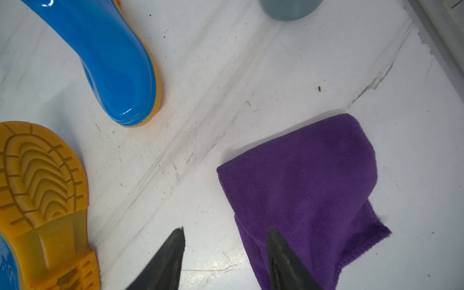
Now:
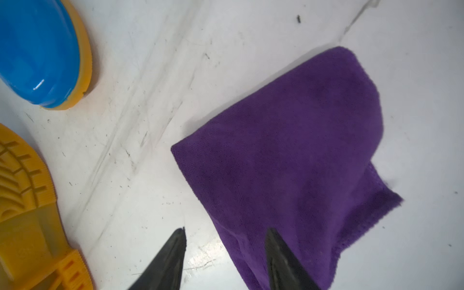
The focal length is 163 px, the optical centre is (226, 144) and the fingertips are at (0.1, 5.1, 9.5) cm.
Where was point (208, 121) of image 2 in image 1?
[245, 152]
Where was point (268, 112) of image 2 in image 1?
[293, 152]
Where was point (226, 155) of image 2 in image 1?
[259, 180]
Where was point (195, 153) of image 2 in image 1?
[236, 175]
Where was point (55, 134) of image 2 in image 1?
[117, 144]
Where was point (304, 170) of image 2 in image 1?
[318, 199]
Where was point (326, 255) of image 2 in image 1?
[331, 266]
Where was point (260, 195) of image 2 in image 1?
[282, 214]
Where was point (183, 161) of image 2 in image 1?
[227, 180]
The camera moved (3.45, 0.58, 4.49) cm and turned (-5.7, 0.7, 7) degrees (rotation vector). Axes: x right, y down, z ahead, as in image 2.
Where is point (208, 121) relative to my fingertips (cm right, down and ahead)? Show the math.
In image 1: (245, 152)
Lens distortion: small
Without the rotation = (245, 152) rotated by (5.7, -0.7, -7) degrees = (243, 134)
Disparity in x = 243 - 208 = 35 px
Pixels from centre = 243 - 226 = 17 px
Depth = (focal length * move right - pixels from centre * move ahead) / disparity = (163 * 3.45 - 17 * 4.49) / 35 = (562.35 - 76.33) / 35 = 486.02 / 35 = 13.9 cm
Right of the camera: about -1.6 cm
Down from the camera: about -1.8 cm
Offset = (right, down, depth) - fingertips = (-1.6, -1.8, 13.9) - (0.1, 5.1, 9.5) = (-1.7, -6.9, 4.4) cm
If I closed now, would that point be between the fingertips? no
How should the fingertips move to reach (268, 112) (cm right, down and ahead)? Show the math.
In image 1: (293, 152)
Lens distortion: small
Without the rotation = (293, 152) rotated by (5.7, -0.7, -7) degrees = (290, 128)
Disparity in x = 290 - 268 = 22 px
Pixels from centre = 290 - 226 = 64 px
Depth = (focal length * move right - pixels from centre * move ahead) / disparity = (163 * 3.45 - 64 * 4.49) / 22 = (562.35 - 287.36) / 22 = 274.99 / 22 = 12.5 cm
Right of the camera: about 3.2 cm
Down from the camera: about -2.3 cm
Offset = (right, down, depth) - fingertips = (3.2, -2.3, 12.5) - (0.1, 5.1, 9.5) = (3.1, -7.4, 3.0) cm
If I closed now, would that point be between the fingertips? no
